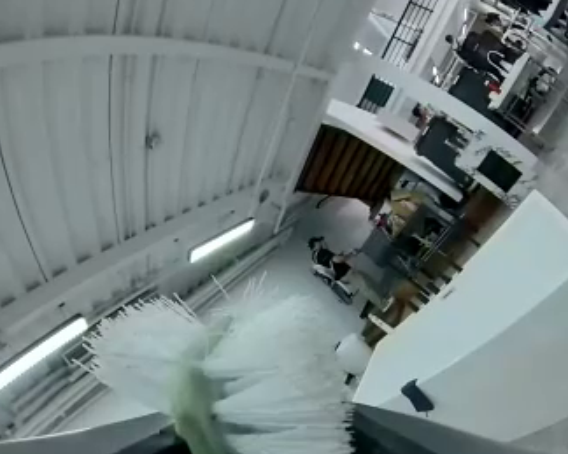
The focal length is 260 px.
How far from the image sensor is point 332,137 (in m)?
4.186

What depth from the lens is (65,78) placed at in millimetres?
1184

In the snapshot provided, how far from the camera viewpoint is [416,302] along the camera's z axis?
131.77 inches

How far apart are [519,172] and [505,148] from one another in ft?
0.904

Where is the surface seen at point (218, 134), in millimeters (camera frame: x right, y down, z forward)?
(-647, -937, 2592)

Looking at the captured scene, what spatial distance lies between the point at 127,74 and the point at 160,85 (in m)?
0.287

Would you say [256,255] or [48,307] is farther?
[256,255]

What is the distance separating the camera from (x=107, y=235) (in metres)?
2.056

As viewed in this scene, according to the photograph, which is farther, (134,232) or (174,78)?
(134,232)

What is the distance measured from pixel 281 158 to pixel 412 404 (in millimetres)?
3489

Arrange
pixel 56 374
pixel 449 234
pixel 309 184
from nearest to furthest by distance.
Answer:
pixel 56 374 → pixel 449 234 → pixel 309 184

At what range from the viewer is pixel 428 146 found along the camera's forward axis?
3224 mm

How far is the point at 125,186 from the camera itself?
1.981m

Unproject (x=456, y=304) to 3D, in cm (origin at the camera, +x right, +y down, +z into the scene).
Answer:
(86.6, 36.1, 115.1)

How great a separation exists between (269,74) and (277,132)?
0.740 meters

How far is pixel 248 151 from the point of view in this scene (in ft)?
10.502

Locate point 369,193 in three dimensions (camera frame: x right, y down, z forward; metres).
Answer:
(1.582, -0.643, 4.882)

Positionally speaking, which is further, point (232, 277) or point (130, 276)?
point (232, 277)

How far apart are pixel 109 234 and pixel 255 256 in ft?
8.445

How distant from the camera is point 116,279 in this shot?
2359mm

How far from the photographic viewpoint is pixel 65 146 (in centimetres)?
139.5

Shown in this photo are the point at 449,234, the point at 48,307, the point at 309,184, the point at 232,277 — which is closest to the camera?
the point at 48,307

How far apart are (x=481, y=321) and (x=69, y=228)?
2.550m
